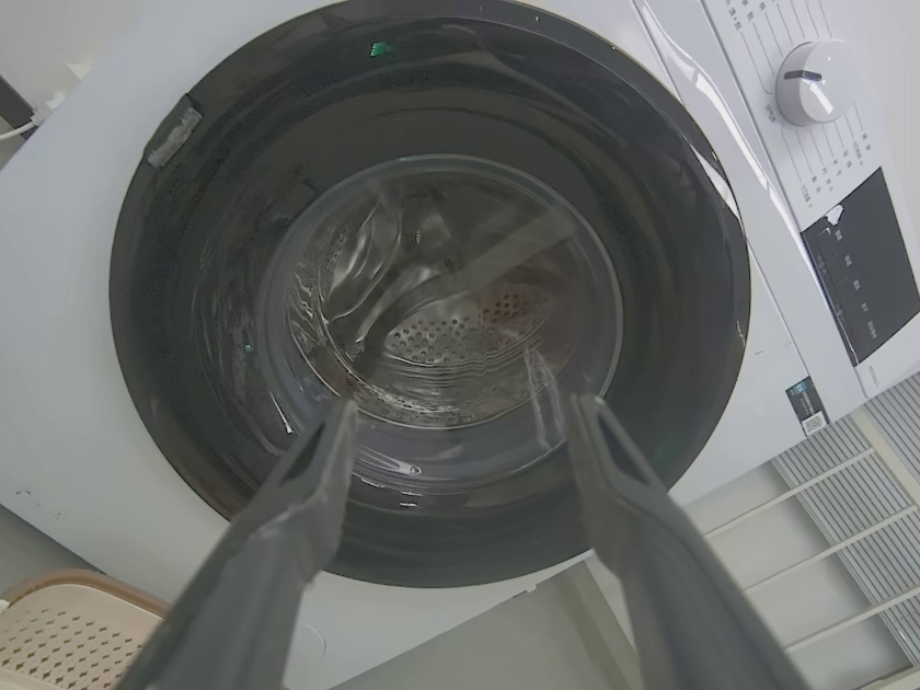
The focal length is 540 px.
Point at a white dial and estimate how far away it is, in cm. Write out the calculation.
Pixel: (818, 78)
Edge pixels: (776, 87), (859, 77)
Apparent span = sqrt((859 - 776)**2 + (87 - 77)**2) = 84 px
Physical span ~ 6.1 cm
Depth = focal length * physical span / apparent span = 540 * 6.1 / 84 = 39.2 cm
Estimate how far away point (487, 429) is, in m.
0.551
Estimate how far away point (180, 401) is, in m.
0.439
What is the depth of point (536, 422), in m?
0.536
